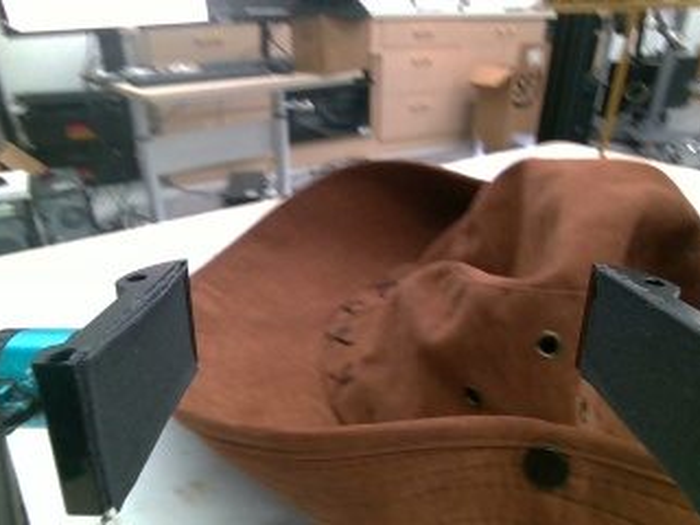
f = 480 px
please estimate depth for point column 473, row 49
(in centimeters) -> 308 cm
please estimate depth for point column 462, row 353
(in centimeters) -> 16 cm
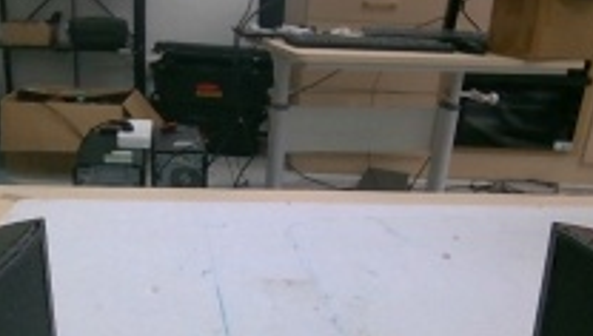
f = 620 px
please estimate depth for point column 289, row 206
(in centimeters) -> 45 cm
please estimate depth for point column 380, row 66
(in centimeters) -> 152 cm
